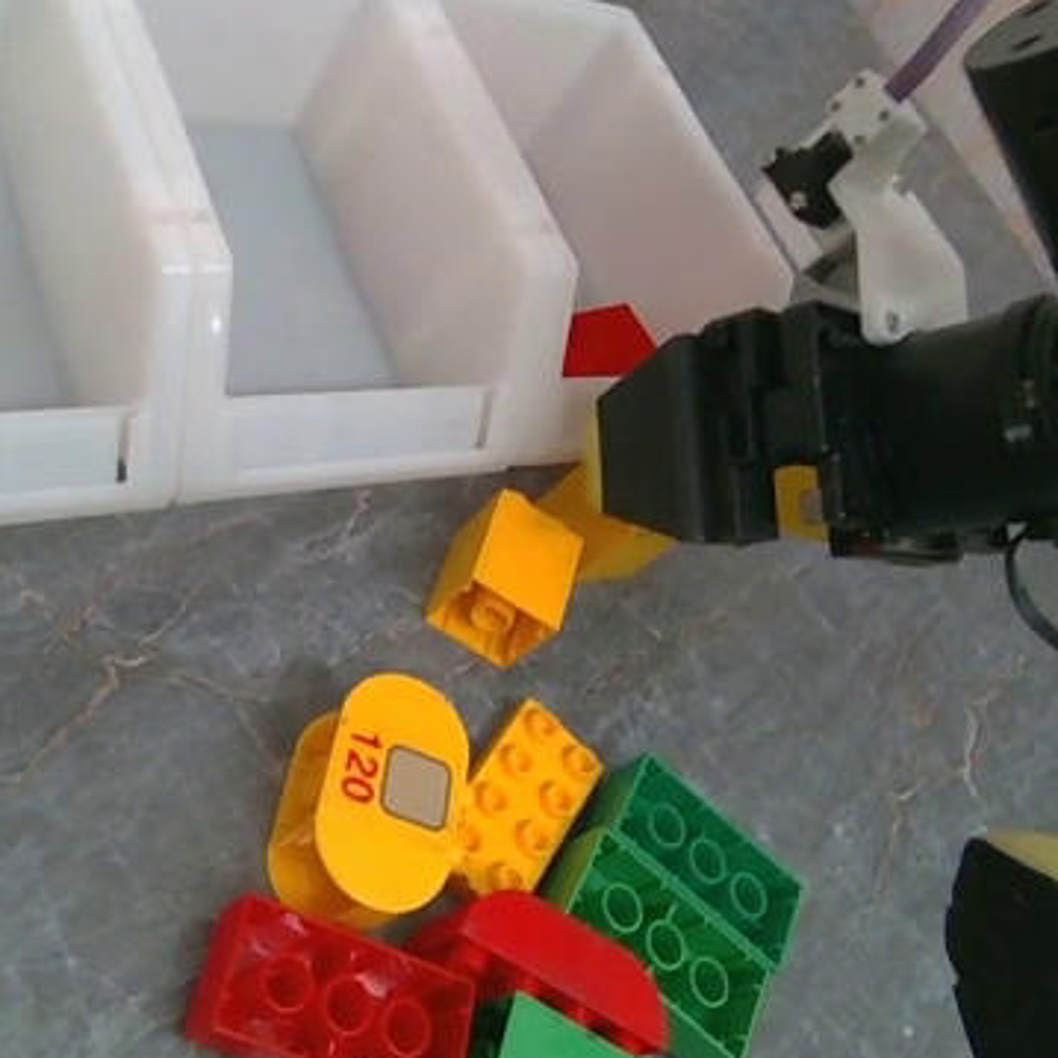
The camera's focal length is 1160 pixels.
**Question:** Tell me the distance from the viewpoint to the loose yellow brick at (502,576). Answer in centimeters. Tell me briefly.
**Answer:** In camera coordinates, the loose yellow brick at (502,576) has a depth of 34.9 centimeters.

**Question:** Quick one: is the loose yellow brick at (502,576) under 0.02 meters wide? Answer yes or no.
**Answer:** no

